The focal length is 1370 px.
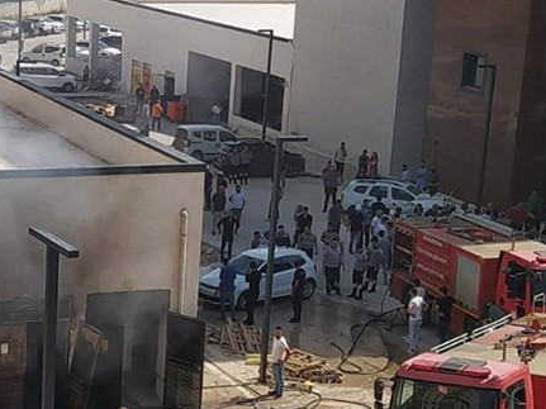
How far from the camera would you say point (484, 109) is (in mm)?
35990

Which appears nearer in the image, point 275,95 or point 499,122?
point 499,122

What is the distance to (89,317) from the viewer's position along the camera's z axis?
20.3 meters

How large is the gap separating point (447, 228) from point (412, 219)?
4.74 ft

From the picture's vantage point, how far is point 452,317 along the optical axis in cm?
2440

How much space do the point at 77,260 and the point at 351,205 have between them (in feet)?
46.5

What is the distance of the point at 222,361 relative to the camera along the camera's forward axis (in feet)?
76.7

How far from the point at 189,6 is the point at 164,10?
4.70m

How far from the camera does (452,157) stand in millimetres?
37326

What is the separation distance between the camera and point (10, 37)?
252 feet

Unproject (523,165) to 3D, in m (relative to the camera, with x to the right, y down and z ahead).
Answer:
(6.37, -1.00, 35.46)

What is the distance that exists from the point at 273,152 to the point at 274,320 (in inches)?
569

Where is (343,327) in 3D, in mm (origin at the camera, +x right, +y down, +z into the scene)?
(1321, 2307, 25890)

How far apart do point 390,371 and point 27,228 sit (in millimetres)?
7114

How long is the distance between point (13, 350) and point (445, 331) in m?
8.77

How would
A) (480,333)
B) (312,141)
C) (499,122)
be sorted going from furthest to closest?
(312,141) → (499,122) → (480,333)

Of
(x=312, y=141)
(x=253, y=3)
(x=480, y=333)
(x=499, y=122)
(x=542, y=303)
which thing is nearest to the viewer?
(x=480, y=333)

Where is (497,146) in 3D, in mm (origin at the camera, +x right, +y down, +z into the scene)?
(5736, -1497, 35697)

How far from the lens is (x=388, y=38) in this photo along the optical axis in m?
40.3

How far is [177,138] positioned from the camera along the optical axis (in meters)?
41.5

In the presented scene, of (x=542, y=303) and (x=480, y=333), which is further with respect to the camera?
(x=542, y=303)

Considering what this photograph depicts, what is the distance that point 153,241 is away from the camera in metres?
20.6

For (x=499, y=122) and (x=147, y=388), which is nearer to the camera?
(x=147, y=388)
